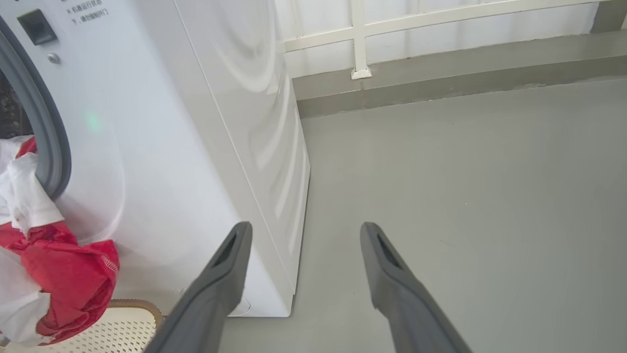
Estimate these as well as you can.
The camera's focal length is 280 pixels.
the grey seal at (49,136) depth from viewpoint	0.245 m
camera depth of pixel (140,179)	0.253 m
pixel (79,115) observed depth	0.232 m
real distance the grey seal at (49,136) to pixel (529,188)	0.778 m
